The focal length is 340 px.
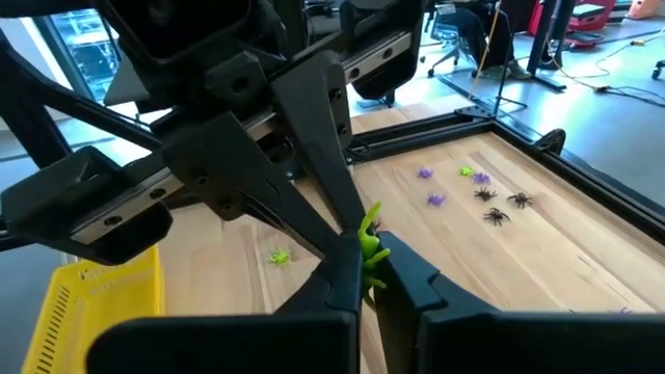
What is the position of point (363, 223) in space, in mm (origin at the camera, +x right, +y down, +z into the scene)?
(9, 13, 116)

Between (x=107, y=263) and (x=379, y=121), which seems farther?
(x=379, y=121)

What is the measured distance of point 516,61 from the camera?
3271 millimetres

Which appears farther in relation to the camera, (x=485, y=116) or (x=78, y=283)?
(x=485, y=116)

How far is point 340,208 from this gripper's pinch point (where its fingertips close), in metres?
0.019

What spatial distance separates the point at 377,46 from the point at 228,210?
102mm

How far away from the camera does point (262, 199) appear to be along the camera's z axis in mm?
122

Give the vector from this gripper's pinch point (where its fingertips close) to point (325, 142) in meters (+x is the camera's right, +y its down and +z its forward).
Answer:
(-0.015, -0.035, 0.019)

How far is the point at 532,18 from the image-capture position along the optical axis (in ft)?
11.137

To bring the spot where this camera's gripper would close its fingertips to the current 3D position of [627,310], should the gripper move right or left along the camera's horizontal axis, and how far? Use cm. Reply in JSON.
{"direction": "right", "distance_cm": 30.2}

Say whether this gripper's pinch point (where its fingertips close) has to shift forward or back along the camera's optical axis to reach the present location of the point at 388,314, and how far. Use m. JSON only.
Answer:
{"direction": "back", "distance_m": 0.029}

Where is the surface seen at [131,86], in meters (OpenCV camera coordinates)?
(-0.563, -0.273, 0.908)

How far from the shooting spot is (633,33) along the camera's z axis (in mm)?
3797

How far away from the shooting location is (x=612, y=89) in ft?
9.097

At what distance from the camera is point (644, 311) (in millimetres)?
359

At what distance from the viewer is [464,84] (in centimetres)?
300.4

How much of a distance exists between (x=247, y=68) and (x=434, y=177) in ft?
1.603

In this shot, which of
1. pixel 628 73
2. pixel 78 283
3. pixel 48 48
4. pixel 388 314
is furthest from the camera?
pixel 628 73

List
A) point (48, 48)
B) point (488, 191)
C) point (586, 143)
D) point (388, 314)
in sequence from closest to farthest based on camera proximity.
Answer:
1. point (388, 314)
2. point (488, 191)
3. point (586, 143)
4. point (48, 48)

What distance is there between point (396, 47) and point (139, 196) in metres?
0.134

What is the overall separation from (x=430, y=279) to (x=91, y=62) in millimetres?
3895

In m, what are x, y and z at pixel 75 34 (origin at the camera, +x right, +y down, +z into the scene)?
(-2.287, -1.322, 2.895)

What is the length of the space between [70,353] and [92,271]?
93 mm

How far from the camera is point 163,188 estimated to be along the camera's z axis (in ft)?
0.465

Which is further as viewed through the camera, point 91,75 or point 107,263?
point 91,75

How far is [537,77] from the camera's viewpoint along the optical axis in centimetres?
313.6

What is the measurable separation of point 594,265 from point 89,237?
1.649 feet
